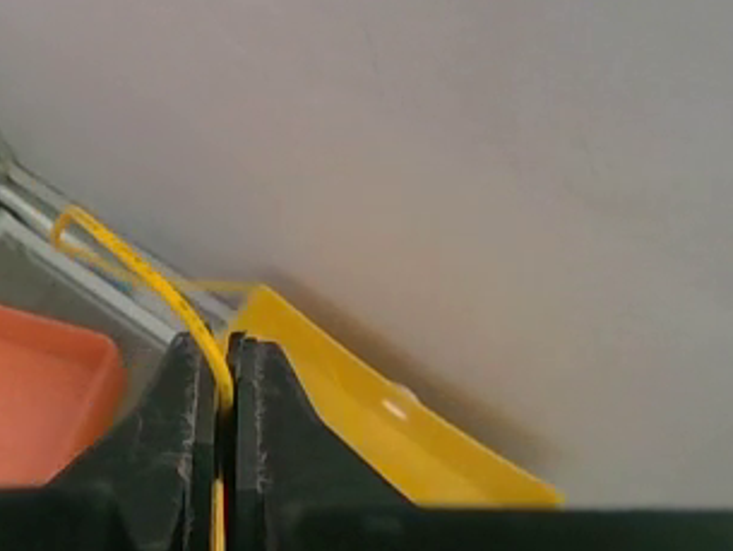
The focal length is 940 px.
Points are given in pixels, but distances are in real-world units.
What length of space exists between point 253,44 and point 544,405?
8.38 inches

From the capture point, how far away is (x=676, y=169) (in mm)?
269

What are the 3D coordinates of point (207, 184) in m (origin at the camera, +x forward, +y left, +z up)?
(0.453, 0.078, 0.045)

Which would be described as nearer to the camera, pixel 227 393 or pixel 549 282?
pixel 227 393

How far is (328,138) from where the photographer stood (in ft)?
1.173

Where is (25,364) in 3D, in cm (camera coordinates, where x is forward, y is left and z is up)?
(52.2, 19.6, -5.1)

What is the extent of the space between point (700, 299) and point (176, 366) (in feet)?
0.742

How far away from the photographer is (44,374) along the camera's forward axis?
1.710 feet

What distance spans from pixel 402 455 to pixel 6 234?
28.2 cm

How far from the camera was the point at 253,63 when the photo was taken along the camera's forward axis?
13.54 inches

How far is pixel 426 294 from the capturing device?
41.7 centimetres

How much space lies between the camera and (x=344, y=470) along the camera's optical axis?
9.1 cm

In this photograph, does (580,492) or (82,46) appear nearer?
(82,46)

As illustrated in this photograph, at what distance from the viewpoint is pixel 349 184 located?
375 millimetres

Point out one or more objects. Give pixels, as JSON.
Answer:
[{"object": "yellow cable", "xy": [109, 246]}]

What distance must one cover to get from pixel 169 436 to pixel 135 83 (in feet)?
1.112

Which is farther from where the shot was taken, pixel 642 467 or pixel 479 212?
pixel 642 467

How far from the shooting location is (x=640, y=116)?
0.260 metres
